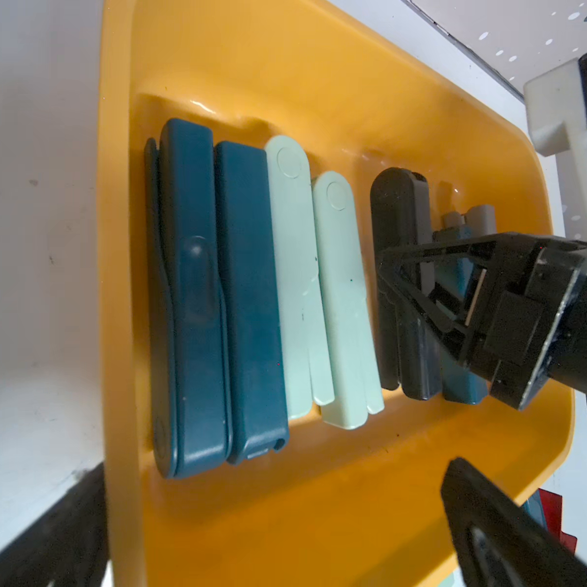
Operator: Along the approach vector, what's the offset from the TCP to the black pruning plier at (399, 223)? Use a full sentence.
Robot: Looking down the gripper's axis, the fingertips are behind the black pruning plier at (399, 223) by 15.4 cm.
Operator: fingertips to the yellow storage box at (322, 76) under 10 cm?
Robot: No.
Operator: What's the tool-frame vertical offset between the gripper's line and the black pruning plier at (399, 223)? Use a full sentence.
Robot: Relative to where the jaws point in the wrist view, the black pruning plier at (399, 223) is 2.3 cm up.
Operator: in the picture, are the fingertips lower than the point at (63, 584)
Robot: No.
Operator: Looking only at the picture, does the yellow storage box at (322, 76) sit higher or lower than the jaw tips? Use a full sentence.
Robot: The yellow storage box at (322, 76) is higher in the picture.
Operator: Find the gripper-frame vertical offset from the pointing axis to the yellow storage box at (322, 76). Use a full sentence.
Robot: The up/down move of the end effector in its own frame that lines it up with the yellow storage box at (322, 76) is 10.3 cm up.
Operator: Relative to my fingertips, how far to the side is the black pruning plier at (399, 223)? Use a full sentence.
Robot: In the left-right direction, the black pruning plier at (399, 223) is displaced from the claw by 7.9 cm right.
